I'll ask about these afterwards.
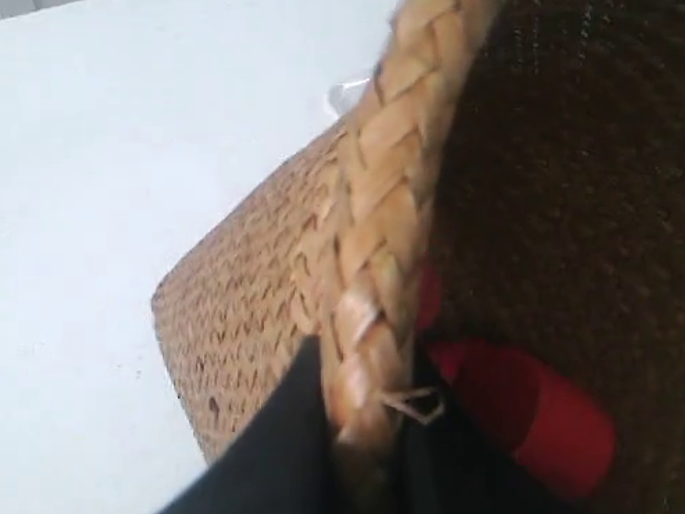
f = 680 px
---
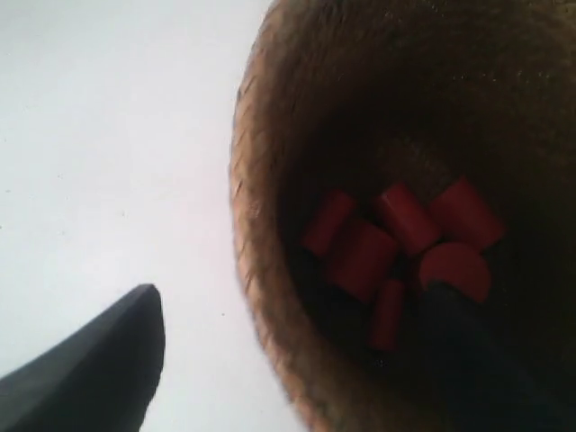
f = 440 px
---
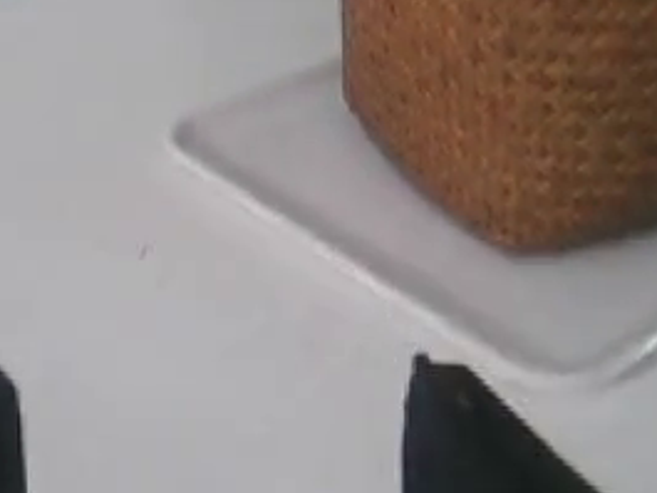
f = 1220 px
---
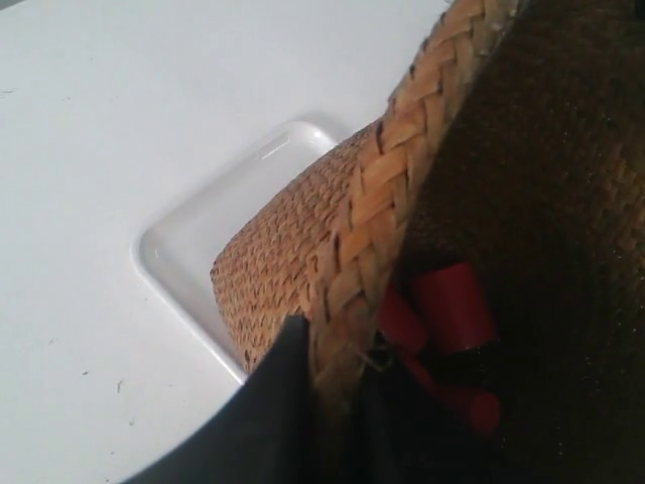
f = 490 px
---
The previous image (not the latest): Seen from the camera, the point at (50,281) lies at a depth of 48.1 centimetres.
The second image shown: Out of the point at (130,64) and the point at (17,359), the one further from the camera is the point at (130,64).
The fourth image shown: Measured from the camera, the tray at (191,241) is 36.3 centimetres away.
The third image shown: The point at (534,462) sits 10.1 centimetres from the camera.
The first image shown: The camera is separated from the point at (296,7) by 70.5 centimetres.
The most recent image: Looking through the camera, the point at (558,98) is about 19.1 centimetres away.
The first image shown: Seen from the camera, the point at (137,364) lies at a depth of 46.3 centimetres.
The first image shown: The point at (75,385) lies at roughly 45.1 centimetres from the camera.
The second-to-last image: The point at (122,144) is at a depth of 55.9 centimetres.
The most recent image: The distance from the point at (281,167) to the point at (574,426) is 26.9 centimetres.
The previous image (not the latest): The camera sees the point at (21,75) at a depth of 61.0 centimetres.
